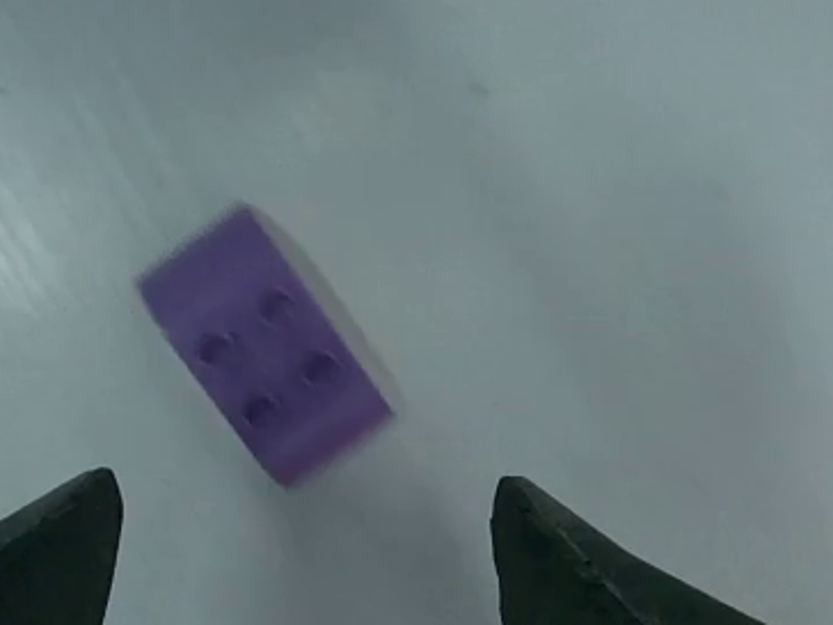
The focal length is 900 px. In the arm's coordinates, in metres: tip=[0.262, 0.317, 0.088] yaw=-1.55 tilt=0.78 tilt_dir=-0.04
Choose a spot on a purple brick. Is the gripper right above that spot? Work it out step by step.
Purple brick: at (232, 305)
Spot straight below the gripper: (298, 439)
Offset right in the picture: about -0.014 m
Offset up in the picture: about 0.030 m
Picture right, in the arm's axes = (cos(yaw), sin(yaw)) = (cos(-1.55), sin(-1.55)) = (0.021, -1.000)
Picture up, in the arm's axes = (-sin(yaw), cos(yaw)) = (1.000, 0.021)
Move = offset right * picture right + offset up * picture up = -0.014 * (0.021, -1.000) + 0.030 * (1.000, 0.021) = (0.030, 0.015) m
New position = tip + move = (0.262, 0.317) + (0.030, 0.015) = (0.292, 0.332) m
Length of the move = sqrt(0.030^2 + 0.015^2) = 0.034 m
Lined up (within 0.02 m)? 0.034 >= 0.02, so no
